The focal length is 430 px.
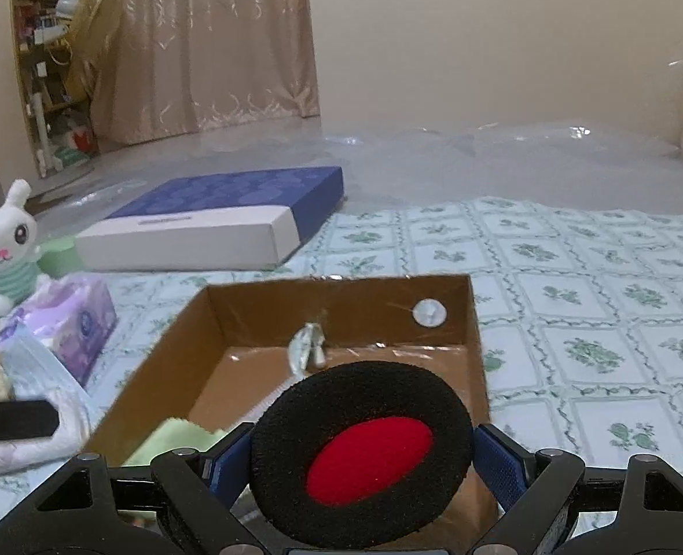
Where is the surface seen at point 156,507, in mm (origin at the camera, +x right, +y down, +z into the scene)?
(-42, 49, 81)

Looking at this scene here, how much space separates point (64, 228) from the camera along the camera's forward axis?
817mm

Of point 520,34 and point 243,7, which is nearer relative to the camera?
point 520,34

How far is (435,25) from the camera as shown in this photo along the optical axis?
1081 mm

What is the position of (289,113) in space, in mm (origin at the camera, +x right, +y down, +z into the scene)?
(-249, -779, 1950)

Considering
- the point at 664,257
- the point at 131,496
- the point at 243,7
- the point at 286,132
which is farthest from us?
the point at 243,7

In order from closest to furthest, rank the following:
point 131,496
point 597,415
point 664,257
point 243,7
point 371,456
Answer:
1. point 131,496
2. point 371,456
3. point 597,415
4. point 664,257
5. point 243,7

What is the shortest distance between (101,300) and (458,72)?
1116mm

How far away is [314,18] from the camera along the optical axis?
1.108 metres

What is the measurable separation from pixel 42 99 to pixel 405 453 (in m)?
2.068

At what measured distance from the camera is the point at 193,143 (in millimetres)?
1638

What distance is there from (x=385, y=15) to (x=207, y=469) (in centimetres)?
128.3

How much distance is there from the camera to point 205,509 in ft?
0.222

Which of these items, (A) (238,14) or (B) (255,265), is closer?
(B) (255,265)

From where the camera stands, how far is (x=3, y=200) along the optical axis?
4.821ft

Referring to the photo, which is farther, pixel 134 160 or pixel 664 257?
pixel 134 160

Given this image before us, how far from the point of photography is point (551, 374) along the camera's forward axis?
290 millimetres

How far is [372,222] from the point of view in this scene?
1.950 ft

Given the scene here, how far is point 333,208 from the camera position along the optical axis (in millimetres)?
650

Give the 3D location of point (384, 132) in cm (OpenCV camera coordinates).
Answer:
(11.7, -41.3, 118.7)

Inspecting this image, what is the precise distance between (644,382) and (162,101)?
227.2cm

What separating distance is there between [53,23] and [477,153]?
5.848 ft

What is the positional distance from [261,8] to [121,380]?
193.9cm
